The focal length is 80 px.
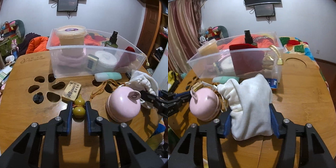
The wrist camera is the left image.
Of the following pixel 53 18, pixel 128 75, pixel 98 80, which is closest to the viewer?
pixel 98 80

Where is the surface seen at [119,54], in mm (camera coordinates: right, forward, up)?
(77, 149, 63)

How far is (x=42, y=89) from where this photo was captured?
0.138 m

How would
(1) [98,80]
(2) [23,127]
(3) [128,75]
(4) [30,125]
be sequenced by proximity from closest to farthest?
(4) [30,125]
(2) [23,127]
(1) [98,80]
(3) [128,75]

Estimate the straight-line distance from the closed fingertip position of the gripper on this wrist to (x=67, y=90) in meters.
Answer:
0.030

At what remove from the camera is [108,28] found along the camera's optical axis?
1519mm

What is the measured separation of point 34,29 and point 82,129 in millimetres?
1922

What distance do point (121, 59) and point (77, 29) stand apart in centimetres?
12.1

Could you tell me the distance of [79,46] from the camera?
0.380 feet

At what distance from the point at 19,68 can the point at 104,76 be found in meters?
0.224

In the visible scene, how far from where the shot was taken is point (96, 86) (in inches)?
6.50

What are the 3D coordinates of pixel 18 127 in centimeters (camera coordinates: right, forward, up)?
(-10.7, 8.3, -7.3)

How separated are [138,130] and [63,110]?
0.149 meters

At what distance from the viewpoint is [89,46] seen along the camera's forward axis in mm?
121

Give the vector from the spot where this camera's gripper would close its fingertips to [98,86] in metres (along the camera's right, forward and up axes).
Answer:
(0.038, 0.036, 0.029)

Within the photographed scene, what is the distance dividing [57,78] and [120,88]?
126mm

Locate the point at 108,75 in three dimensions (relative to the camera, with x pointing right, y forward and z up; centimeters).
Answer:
(5.5, 17.3, 1.9)

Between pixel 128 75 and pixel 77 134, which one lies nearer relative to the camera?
pixel 77 134

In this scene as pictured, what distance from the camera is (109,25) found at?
1452 mm

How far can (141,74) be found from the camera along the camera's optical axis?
0.157m

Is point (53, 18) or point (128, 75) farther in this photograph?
point (53, 18)

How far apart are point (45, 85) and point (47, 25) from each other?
69.02 inches

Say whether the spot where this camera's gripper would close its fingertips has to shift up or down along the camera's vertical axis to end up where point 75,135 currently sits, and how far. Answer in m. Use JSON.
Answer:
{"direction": "down", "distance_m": 0.042}

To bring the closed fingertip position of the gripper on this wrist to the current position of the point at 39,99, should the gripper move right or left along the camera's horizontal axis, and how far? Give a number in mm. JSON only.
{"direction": "left", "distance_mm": 71}

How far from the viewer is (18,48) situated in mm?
672

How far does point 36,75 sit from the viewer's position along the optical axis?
0.522 feet
